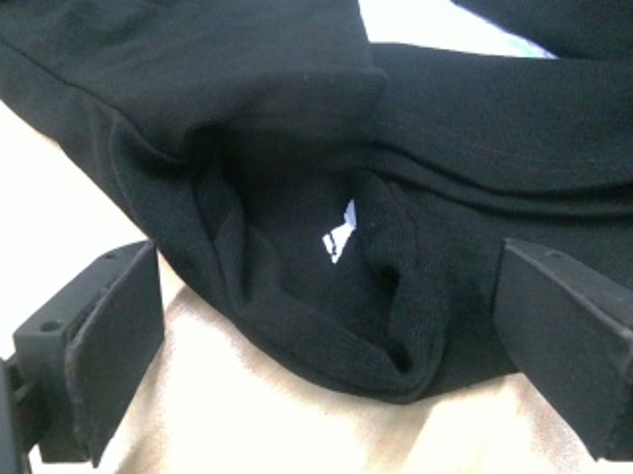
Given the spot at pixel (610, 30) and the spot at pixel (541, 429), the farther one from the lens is the spot at pixel (610, 30).
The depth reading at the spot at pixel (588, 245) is 11 cm.
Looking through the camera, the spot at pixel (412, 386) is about 8 cm away.
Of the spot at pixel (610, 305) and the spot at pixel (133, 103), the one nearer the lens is the spot at pixel (610, 305).
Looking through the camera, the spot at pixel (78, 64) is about 13 cm away.
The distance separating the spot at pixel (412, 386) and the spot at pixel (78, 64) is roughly 14 cm.
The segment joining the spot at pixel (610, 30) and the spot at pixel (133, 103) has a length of 18 cm.
